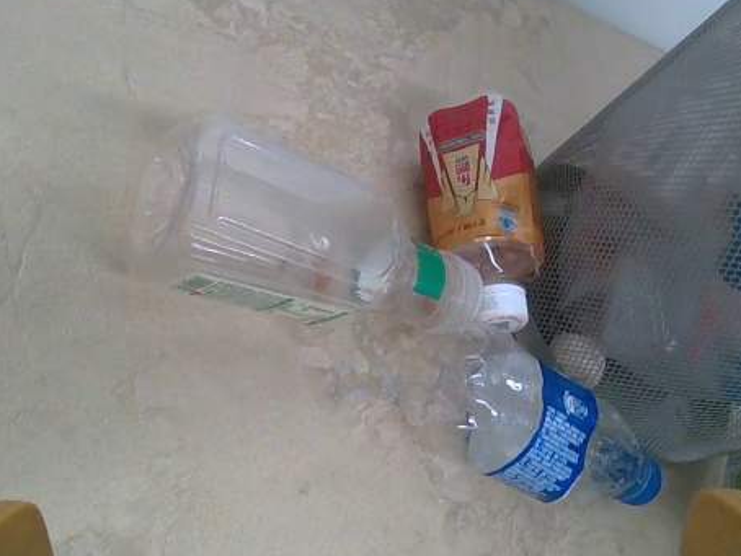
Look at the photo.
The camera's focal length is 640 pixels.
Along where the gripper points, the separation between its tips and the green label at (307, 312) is 16.2 cm.
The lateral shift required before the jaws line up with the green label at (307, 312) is 2.1 cm to the left.
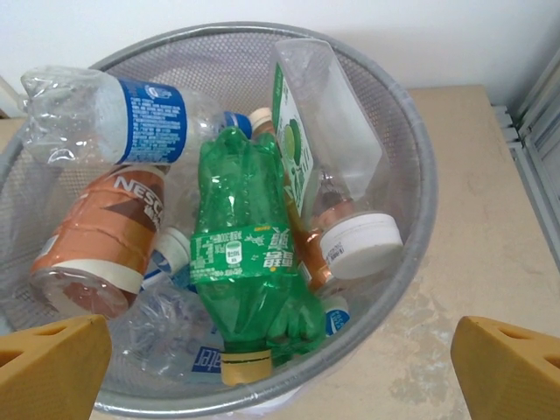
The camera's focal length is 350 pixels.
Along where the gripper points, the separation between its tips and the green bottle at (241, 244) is 9.8 cm.
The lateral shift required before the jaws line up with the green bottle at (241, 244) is 2.3 cm to the left.
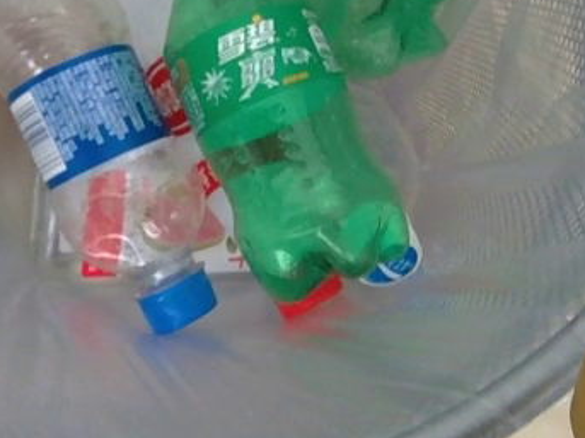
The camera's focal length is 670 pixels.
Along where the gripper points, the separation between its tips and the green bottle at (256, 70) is 14.6 cm.
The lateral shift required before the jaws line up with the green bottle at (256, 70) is 0.5 cm to the right.
